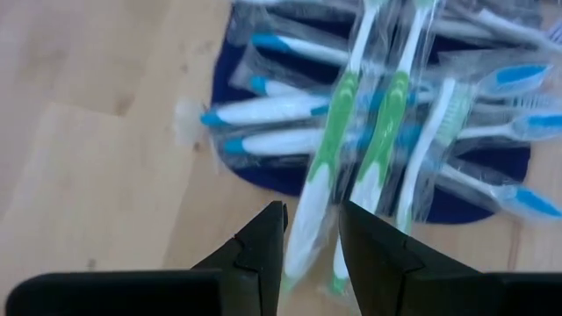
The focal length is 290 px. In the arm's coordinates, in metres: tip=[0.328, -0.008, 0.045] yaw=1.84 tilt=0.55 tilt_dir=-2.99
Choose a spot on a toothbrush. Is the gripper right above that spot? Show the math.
Toothbrush: at (301, 255)
Spot straight below the gripper: (297, 212)
Gap right in the image: about 0.002 m
Gap up in the image: about -0.022 m
Image right, in the arm's axes = (cos(yaw), sin(yaw)) = (cos(1.84), sin(1.84)) = (-0.266, 0.964)
Image up, in the arm's axes = (-sin(yaw), cos(yaw)) = (-0.964, -0.266)
Move = gap right * image right + gap up * image up = 0.002 * (-0.266, 0.964) + (-0.022) * (-0.964, -0.266) = (0.021, 0.008) m
Goal = tip + move = (0.328, -0.008) + (0.021, 0.008) = (0.349, 0.000) m
Length of the move = sqrt(0.021^2 + 0.008^2) = 0.022 m
Lined up (within 0.02 m)? 0.022 >= 0.02, so no
